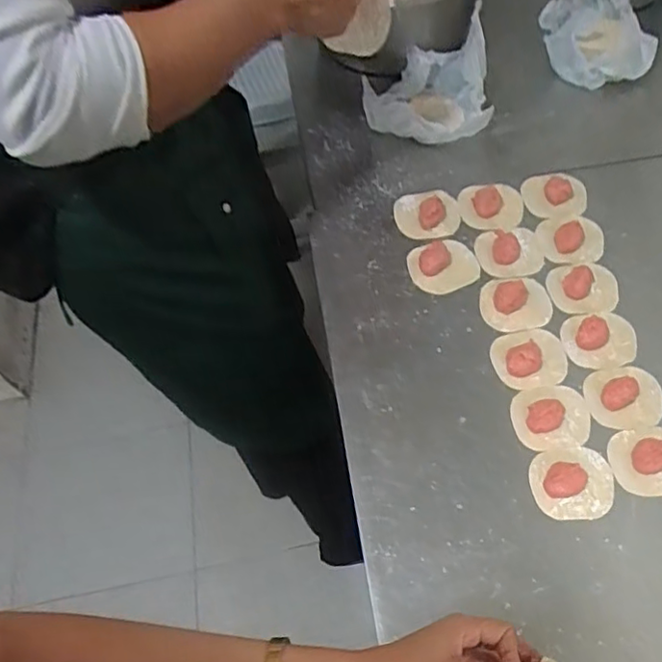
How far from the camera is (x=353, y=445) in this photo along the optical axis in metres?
0.59

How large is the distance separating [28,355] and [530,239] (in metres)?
1.43

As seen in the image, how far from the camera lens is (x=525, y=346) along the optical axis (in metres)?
0.60

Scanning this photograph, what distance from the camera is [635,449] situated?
513mm

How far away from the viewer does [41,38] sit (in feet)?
1.67

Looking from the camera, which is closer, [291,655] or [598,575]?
[291,655]

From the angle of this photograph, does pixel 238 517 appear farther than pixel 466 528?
Yes

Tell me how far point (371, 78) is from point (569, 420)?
0.63 metres

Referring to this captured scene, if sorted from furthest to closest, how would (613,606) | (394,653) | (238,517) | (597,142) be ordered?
(238,517) → (597,142) → (613,606) → (394,653)

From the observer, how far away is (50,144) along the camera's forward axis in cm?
55.8

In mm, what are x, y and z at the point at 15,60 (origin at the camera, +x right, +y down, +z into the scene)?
(-193, -164, 504)

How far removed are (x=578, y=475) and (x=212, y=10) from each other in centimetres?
47.9

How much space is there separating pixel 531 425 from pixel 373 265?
280 mm

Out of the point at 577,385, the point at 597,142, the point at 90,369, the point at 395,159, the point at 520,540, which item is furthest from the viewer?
the point at 90,369

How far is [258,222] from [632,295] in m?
0.43

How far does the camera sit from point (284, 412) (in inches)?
32.91

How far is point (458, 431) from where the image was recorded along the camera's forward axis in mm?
581

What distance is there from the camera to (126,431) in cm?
164.0

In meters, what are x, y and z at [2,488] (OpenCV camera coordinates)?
(-0.771, 0.407, 1.624)

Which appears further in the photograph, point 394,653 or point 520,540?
point 520,540

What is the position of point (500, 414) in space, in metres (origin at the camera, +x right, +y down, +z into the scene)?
(0.173, 0.084, 0.582)

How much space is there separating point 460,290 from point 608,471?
27.3 cm

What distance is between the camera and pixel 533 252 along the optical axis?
0.70m
